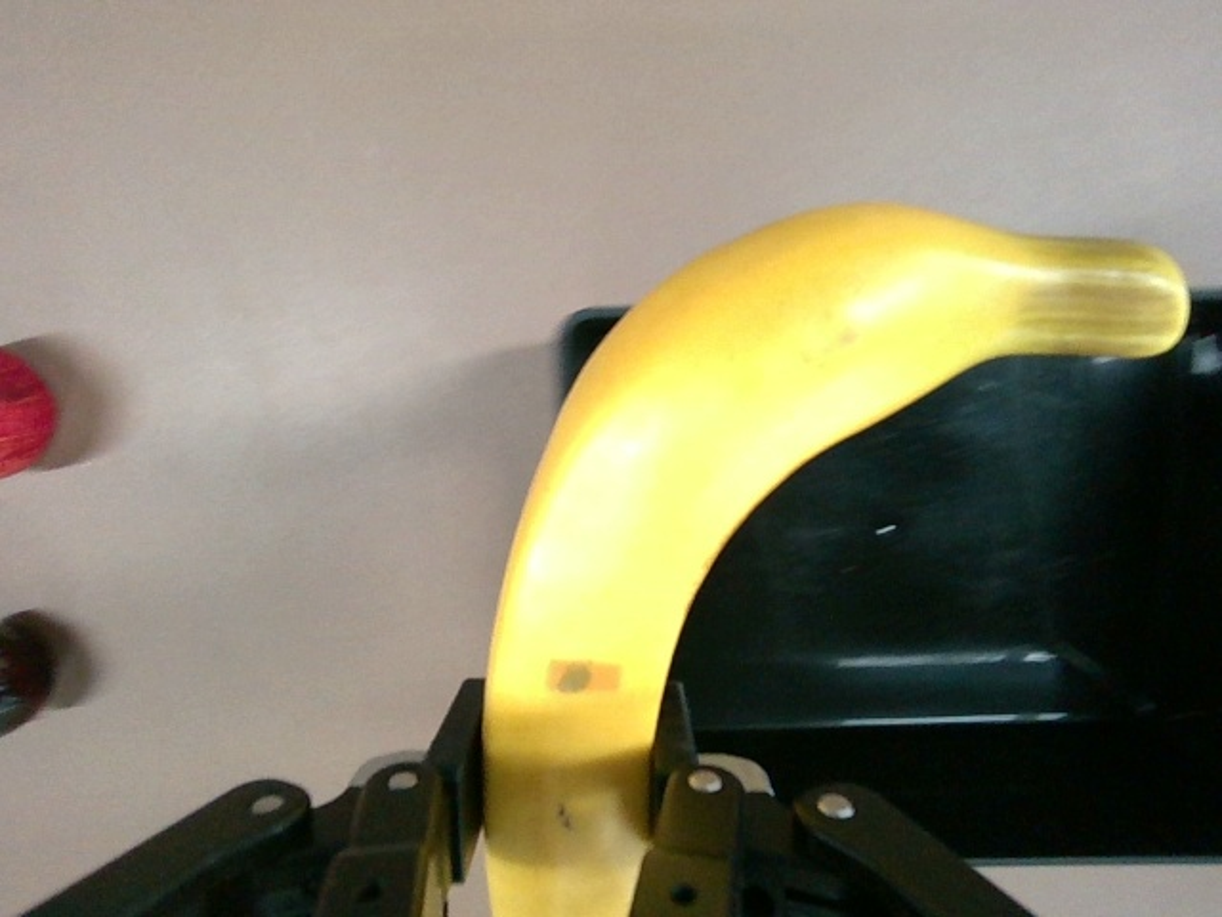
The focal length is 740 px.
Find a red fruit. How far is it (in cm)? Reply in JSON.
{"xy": [27, 402], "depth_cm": 36.1}
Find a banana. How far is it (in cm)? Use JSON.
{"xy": [795, 335], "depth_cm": 11.3}
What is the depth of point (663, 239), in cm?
37.0
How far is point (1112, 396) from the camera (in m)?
0.378
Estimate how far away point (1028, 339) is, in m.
0.119
